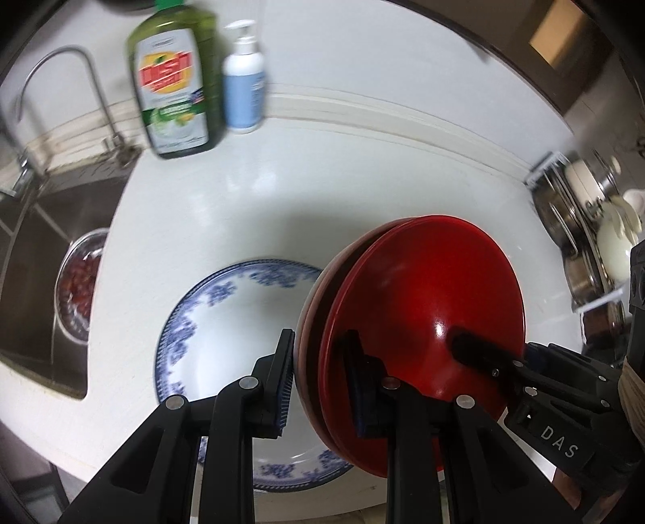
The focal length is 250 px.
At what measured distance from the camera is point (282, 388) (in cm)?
7.8

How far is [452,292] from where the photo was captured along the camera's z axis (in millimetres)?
141

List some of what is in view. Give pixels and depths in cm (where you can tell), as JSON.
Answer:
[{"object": "blue-patterned plate", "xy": [226, 306], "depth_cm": 21.9}, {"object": "sink", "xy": [44, 226]}]

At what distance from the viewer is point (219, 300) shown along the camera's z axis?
21.5 cm

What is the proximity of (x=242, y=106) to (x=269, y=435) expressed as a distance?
374mm

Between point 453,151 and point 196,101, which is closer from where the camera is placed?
point 196,101

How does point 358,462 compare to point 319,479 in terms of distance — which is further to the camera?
point 319,479

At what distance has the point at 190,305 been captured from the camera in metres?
0.20

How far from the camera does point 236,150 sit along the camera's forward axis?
1.038 ft

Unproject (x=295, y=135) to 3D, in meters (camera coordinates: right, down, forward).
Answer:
(-0.039, -0.223, 0.350)

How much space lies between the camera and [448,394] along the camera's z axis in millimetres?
134

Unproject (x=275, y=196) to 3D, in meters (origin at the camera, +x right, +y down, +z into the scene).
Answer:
(-0.055, -0.097, 0.297)

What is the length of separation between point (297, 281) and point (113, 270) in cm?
22.4

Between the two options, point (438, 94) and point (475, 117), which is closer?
point (438, 94)

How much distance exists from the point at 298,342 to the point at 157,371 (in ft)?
0.56

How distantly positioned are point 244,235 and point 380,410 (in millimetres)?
241

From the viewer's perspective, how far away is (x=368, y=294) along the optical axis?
136 millimetres

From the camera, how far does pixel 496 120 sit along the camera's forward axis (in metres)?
0.35
